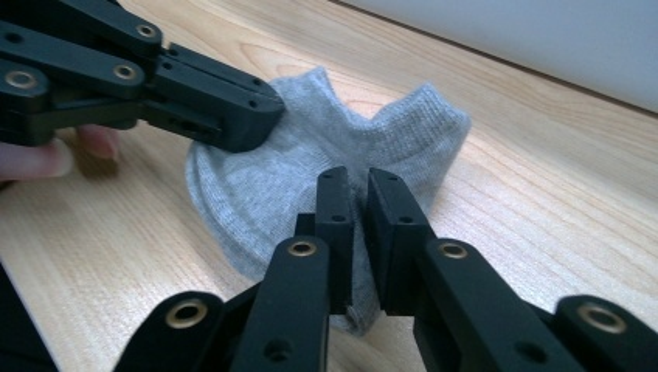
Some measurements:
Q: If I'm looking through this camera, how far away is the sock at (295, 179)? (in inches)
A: Approximately 3.9 in.
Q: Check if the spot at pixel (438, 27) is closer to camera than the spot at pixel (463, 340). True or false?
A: False.
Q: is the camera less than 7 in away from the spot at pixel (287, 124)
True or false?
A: True.
